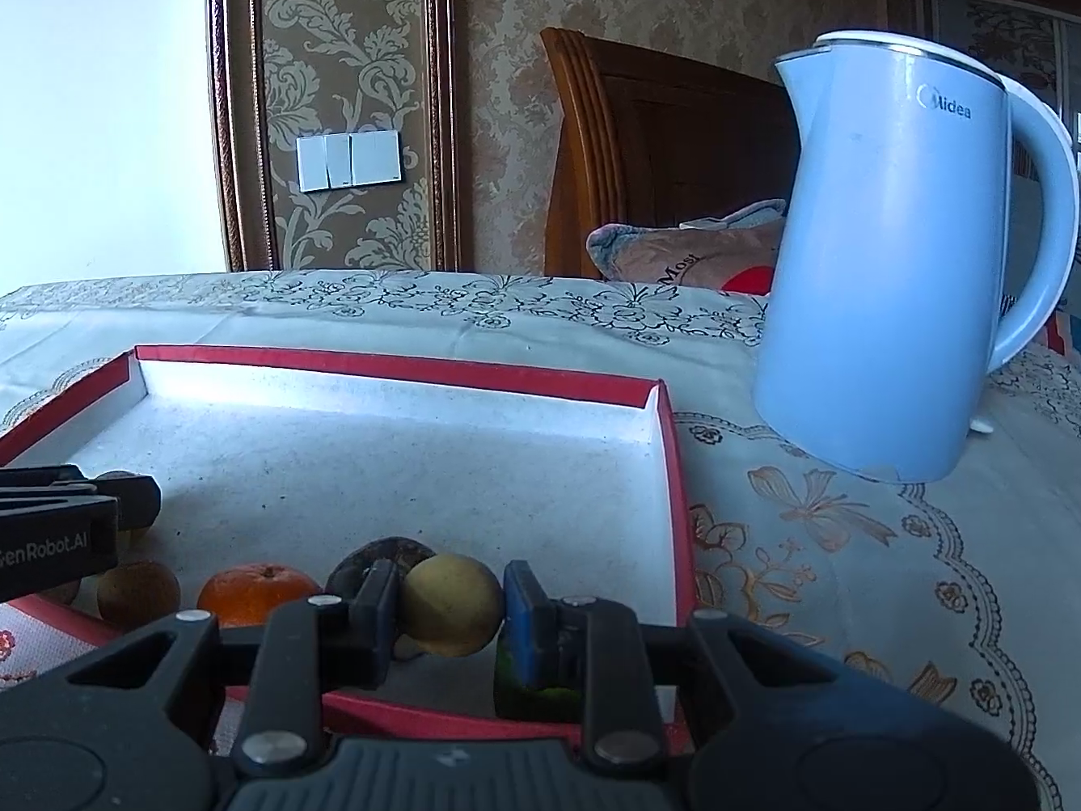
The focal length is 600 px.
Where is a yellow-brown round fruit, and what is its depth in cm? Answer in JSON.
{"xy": [453, 599], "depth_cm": 12.8}
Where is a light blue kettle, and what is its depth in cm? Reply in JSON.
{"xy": [884, 336], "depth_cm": 24.5}
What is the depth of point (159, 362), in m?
0.342
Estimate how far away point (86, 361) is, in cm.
42.5
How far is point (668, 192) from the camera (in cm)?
116.4
